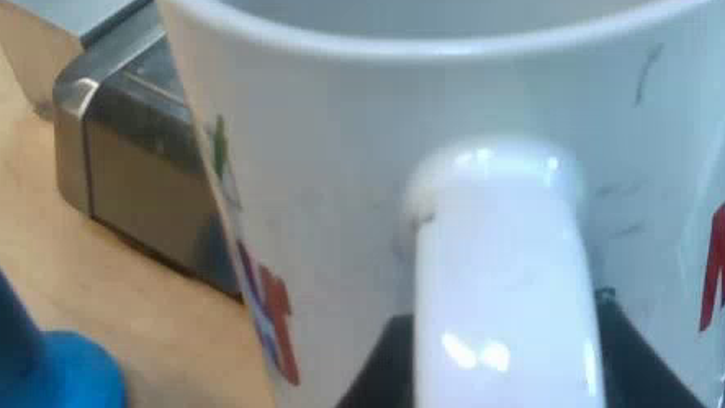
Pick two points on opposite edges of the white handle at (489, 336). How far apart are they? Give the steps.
Physical span ≈ 1.7 cm
Edges: (414, 340), (597, 331)
Span in the image = √((597 − 414)² + (340 − 331)²) = 183 px
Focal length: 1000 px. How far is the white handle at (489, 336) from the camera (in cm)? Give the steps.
Distance = focal length × physical span ÷ span in the image = 1000 × 1.7 ÷ 183 = 9.3 cm
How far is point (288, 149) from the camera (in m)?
0.112
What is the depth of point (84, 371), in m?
0.264
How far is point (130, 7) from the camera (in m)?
0.318
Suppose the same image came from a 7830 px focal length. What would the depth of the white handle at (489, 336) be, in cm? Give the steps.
Distance = focal length × physical span ÷ span in the image = 7830 × 1.7 ÷ 183 = 72.7 cm
